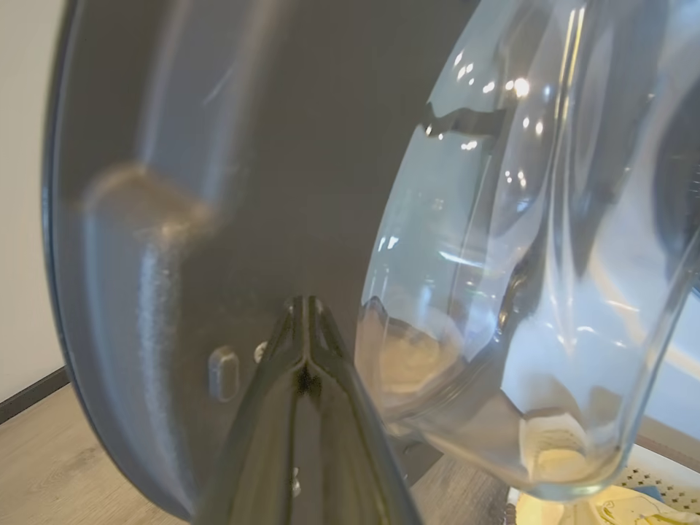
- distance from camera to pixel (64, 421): 65 cm.
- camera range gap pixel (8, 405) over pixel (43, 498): 10 cm.
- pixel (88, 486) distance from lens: 55 cm.
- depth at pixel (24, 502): 52 cm.
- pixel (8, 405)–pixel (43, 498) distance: 23 cm.
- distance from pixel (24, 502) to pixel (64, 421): 15 cm.
